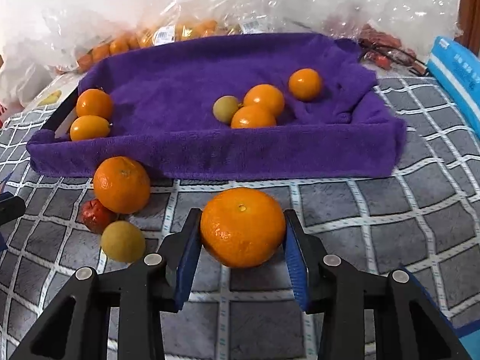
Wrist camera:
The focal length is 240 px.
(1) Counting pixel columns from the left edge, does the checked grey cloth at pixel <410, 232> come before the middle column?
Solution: no
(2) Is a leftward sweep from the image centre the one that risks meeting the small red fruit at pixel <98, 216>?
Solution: yes
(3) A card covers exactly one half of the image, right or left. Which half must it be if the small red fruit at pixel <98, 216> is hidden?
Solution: left
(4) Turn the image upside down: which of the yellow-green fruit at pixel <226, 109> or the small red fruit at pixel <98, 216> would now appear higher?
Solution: the small red fruit
